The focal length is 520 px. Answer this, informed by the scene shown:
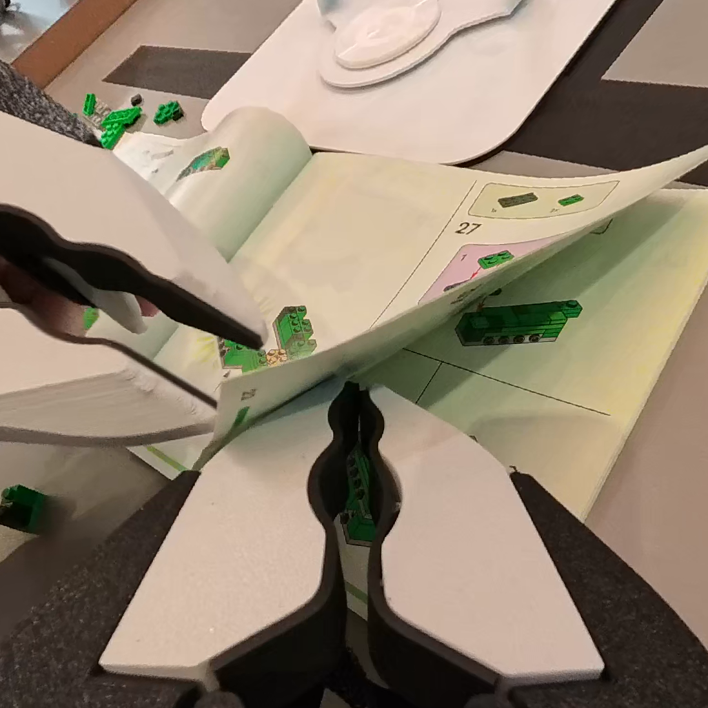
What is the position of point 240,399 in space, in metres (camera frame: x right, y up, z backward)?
(-0.021, -0.009, -0.097)

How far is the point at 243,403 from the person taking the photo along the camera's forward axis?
0.099 metres

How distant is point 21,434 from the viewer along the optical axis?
102 millimetres

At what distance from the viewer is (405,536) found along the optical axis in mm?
78

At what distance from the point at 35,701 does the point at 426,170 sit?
0.238 metres

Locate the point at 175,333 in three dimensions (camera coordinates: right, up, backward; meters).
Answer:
(-0.084, 0.007, -0.248)

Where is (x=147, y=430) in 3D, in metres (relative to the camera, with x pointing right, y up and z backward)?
(-0.041, -0.016, -0.103)

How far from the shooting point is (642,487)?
0.138m

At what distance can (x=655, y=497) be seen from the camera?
135 millimetres

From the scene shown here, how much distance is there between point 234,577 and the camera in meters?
0.071

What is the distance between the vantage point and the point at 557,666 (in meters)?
0.059

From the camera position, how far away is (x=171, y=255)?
4.39 inches

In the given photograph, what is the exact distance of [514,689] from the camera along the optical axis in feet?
0.186
